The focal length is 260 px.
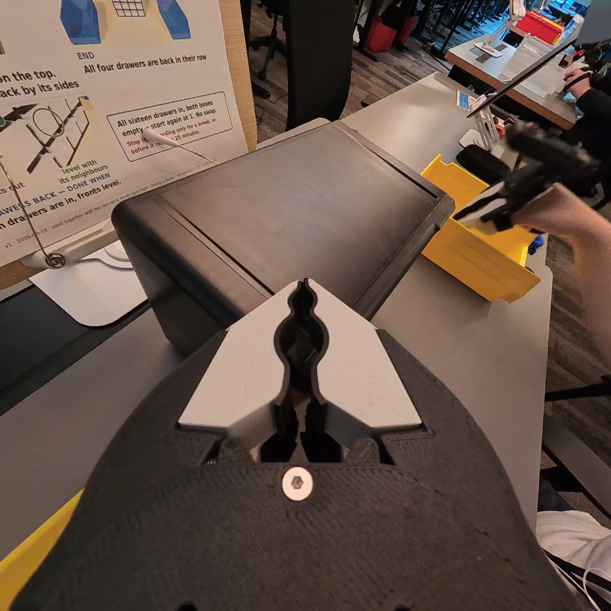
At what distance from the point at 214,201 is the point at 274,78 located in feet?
9.85

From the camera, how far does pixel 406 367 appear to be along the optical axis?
8.0cm

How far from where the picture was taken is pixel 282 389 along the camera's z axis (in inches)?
2.90

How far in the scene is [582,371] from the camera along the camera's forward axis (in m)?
1.54

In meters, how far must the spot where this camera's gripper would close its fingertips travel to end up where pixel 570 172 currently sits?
0.47

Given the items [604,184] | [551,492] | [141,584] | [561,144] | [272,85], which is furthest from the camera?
[272,85]

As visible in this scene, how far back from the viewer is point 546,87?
148.3 cm

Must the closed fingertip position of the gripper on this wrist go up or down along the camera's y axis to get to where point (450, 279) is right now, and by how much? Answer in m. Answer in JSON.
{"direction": "up", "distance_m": 0.039}

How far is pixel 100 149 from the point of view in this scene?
0.21m

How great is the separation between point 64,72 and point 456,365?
55.7 cm

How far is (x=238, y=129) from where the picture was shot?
0.30 metres

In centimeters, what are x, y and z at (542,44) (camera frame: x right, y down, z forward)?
(159.5, -175.8, 172.8)

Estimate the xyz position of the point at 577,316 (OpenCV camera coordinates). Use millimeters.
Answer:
(1915, 77, 1804)

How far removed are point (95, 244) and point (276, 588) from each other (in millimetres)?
266

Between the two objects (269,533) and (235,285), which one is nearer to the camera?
(269,533)

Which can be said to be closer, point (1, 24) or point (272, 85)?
point (1, 24)

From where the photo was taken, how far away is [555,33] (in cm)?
243.9

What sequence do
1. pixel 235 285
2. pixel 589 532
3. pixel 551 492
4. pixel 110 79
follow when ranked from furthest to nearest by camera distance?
pixel 551 492, pixel 589 532, pixel 110 79, pixel 235 285

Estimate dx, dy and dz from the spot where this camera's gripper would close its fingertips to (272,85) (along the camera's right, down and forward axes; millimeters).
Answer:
(-292, -1962, 2147)

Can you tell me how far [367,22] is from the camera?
3184mm

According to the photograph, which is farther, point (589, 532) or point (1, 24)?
point (589, 532)

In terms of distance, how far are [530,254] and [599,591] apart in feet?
2.33

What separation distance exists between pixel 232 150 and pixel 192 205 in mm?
185

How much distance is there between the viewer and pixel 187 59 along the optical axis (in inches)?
9.20

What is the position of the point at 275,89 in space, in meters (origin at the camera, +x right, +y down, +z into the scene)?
(-0.268, -1.926, 2.283)

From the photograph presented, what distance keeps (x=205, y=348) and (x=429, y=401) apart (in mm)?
72

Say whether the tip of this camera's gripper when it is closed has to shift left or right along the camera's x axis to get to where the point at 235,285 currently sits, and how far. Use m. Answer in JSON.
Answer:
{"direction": "left", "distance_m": 0.039}
